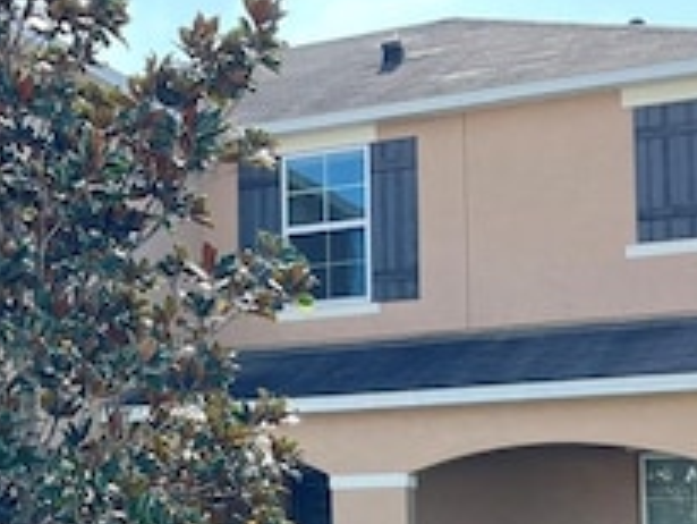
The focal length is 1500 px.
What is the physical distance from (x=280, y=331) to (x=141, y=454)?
8254 millimetres

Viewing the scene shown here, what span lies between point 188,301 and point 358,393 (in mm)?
5716

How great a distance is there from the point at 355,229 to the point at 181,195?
774cm

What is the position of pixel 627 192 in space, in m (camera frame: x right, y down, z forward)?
(2.50, -0.61, 14.14)

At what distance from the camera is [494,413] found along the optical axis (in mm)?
12611

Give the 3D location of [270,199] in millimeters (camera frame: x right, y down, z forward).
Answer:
(-805, -637, 15381)

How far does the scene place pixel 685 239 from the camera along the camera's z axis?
45.5 ft

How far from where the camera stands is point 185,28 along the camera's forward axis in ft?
24.3

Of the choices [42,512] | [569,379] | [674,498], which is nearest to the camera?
[42,512]

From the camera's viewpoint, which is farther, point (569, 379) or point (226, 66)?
point (569, 379)

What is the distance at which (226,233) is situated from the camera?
15466 mm

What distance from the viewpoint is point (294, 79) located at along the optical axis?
55.7ft

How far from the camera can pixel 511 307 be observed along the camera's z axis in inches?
564

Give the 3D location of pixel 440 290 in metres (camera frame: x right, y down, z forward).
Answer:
(0.87, 0.29, 14.61)

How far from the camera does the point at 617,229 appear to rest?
1411cm

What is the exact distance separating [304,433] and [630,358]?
284 centimetres

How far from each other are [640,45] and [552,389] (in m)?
4.05

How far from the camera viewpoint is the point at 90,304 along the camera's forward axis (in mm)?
6919

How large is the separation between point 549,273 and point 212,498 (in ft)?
25.0

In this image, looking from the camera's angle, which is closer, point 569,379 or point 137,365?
point 137,365

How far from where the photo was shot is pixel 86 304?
6917 millimetres

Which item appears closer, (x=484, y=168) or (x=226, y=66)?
(x=226, y=66)

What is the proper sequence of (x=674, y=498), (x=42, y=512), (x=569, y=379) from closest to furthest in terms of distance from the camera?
1. (x=42, y=512)
2. (x=569, y=379)
3. (x=674, y=498)
